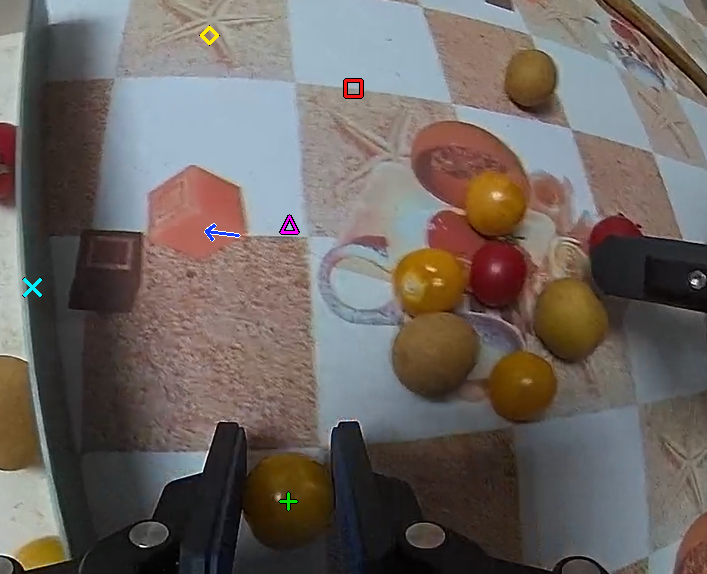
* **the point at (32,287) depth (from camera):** 4.0 inches
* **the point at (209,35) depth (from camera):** 7.0 inches
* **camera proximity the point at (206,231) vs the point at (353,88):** The point at (206,231)
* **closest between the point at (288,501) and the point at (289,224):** The point at (288,501)
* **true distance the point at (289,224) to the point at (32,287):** 3.2 inches
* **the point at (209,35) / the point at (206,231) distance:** 3.5 inches
